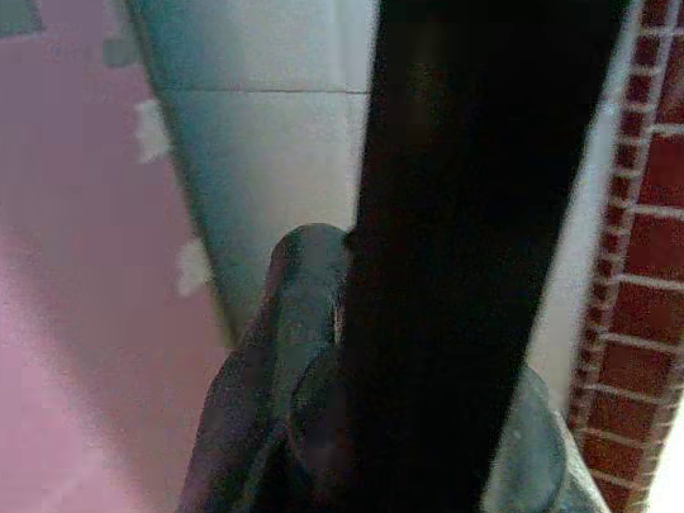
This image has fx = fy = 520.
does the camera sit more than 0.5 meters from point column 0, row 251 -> no
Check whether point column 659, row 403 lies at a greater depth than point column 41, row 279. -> yes
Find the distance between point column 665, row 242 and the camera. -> 0.31 meters
